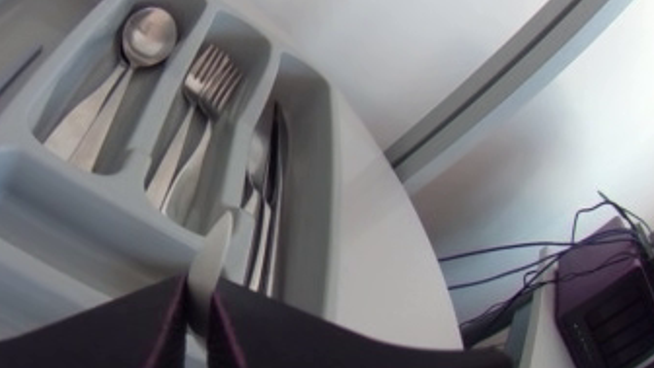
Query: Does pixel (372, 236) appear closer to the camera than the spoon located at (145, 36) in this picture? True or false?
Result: False
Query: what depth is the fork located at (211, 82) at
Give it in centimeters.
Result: Approximately 34.3 cm
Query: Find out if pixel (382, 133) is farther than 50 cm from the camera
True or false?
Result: True
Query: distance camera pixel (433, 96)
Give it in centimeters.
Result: Approximately 78.0 cm
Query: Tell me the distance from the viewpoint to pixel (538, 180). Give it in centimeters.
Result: Approximately 94.9 cm
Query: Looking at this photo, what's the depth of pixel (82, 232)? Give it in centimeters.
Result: Approximately 18.4 cm
